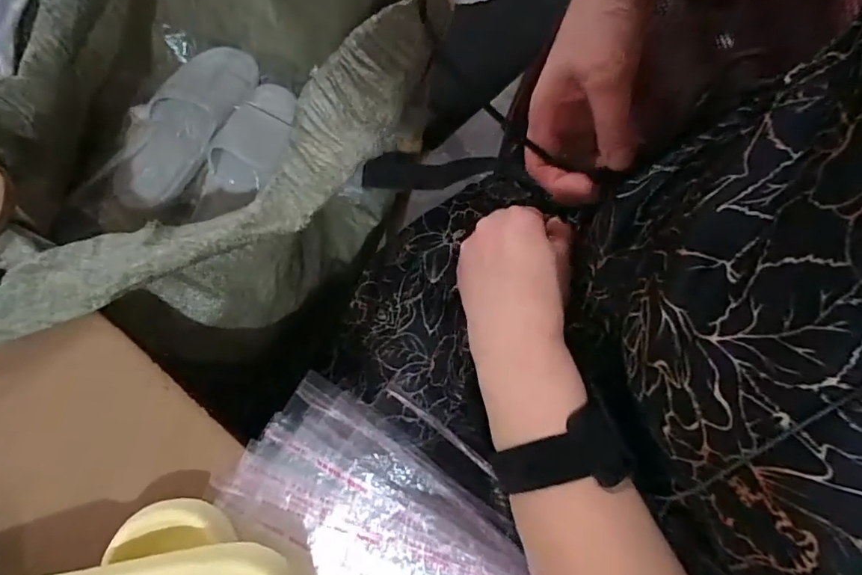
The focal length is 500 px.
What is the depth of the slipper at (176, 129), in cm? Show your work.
Edges: (235, 48), (125, 208)
Actual size across the line of sight ≈ 26.5 cm
Apparent size = sqrt((235 - 125)^2 + (208 - 48)^2) = 194 px
Depth = focal length * actual size / apparent size = 500 * 26.5 / 194 = 68.3 cm
